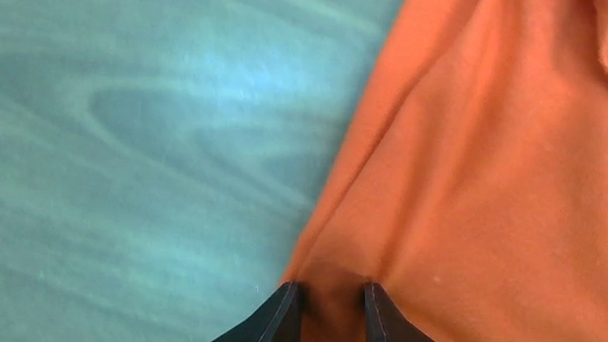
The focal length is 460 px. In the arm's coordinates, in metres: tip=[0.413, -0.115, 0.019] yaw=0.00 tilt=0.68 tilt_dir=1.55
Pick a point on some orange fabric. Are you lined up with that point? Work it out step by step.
Orange fabric: pixel (526, 187)
Where the gripper would land if lowered vertically: (331, 292)
Offset right in the image ~ 0.061 m
Offset up in the image ~ 0.035 m
Image right, in the arm's axes = (cos(yaw), sin(yaw)) = (cos(0.00), sin(0.00)) = (1.000, 0.000)
Image up, in the arm's axes = (-sin(yaw), cos(yaw)) = (0.000, 1.000)
Move = offset right * image right + offset up * image up = 0.061 * (1.000, 0.000) + 0.035 * (0.000, 1.000) = (0.061, 0.035) m
Target = tip + move = (0.413, -0.115) + (0.061, 0.035) = (0.474, -0.080) m
Distance to move = sqrt(0.061**2 + 0.035**2) = 0.070 m
Lined up (within 0.02 m)? 0.070 >= 0.02, so no
